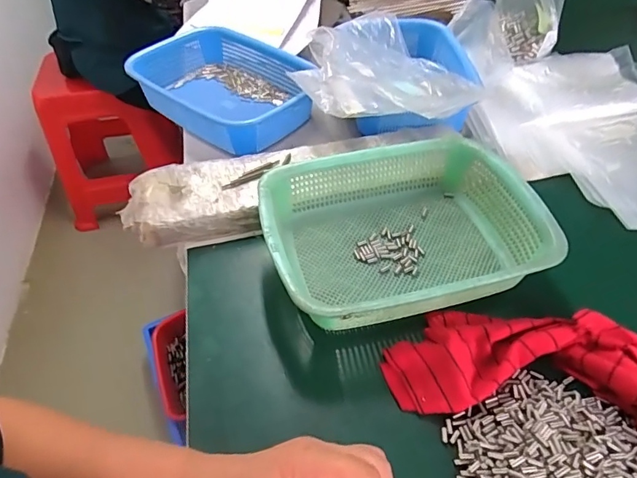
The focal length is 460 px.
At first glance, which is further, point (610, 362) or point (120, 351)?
point (120, 351)

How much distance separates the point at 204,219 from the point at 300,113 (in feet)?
0.796

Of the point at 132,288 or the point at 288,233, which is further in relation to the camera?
the point at 132,288

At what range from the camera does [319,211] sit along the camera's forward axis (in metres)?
0.580

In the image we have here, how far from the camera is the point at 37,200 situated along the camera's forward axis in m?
1.590

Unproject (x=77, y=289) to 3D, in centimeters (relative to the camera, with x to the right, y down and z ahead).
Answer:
(-80.7, 16.8, 153.8)

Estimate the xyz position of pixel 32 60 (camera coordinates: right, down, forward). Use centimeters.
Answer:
(-78.6, -49.0, 125.9)

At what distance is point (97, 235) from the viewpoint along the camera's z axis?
1548mm

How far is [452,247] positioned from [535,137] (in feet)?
0.940

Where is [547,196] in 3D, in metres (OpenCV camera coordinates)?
(0.319, -0.059, 0.638)

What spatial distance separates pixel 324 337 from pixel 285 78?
47.3 cm

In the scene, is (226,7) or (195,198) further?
(226,7)

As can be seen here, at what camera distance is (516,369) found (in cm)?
44.0

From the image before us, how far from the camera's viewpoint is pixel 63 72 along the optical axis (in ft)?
4.187

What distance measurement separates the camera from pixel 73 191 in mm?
1427

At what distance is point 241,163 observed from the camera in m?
0.616

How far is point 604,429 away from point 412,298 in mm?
200

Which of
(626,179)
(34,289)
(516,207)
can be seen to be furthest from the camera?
(34,289)

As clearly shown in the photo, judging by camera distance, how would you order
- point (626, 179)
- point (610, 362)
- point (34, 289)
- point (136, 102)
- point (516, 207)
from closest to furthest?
1. point (610, 362)
2. point (516, 207)
3. point (626, 179)
4. point (136, 102)
5. point (34, 289)

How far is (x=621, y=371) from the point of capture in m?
0.416

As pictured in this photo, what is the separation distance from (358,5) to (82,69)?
76.0 cm

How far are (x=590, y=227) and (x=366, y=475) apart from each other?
1.694ft

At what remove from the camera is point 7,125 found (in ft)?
4.621
